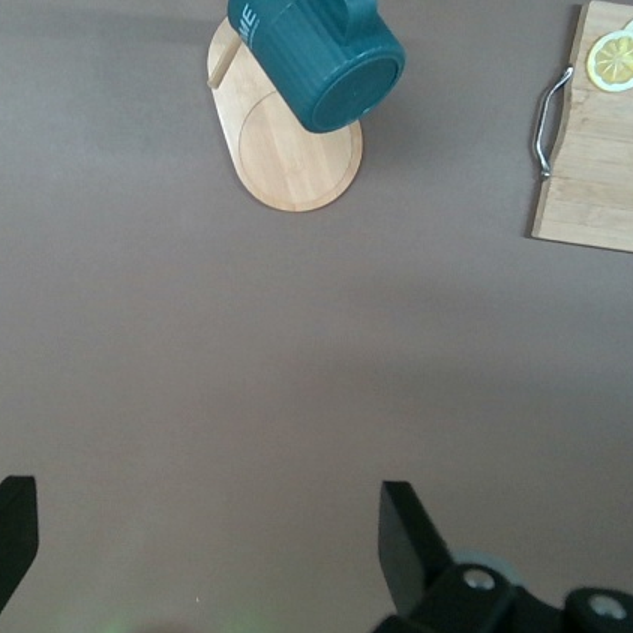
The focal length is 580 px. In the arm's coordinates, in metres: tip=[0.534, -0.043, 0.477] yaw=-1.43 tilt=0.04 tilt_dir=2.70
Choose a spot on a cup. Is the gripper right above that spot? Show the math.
Cup: at (317, 33)
Where the gripper would land: (247, 297)
Gap right in the picture: about 0.051 m
Gap up in the picture: about 0.190 m
Picture right, in the arm's axes = (cos(yaw), sin(yaw)) = (cos(-1.43), sin(-1.43)) = (0.140, -0.990)
Picture up, in the arm's axes = (-sin(yaw), cos(yaw)) = (0.990, 0.140)
Move = gap right * picture right + gap up * picture up = 0.051 * (0.140, -0.990) + 0.190 * (0.990, 0.140) = (0.195, -0.024) m
Target = tip + move = (0.534, -0.043) + (0.195, -0.024) = (0.729, -0.067) m
Distance to move = sqrt(0.195^2 + (-0.024)^2) = 0.196 m
Lined up (within 0.02 m)? 0.196 >= 0.02, so no
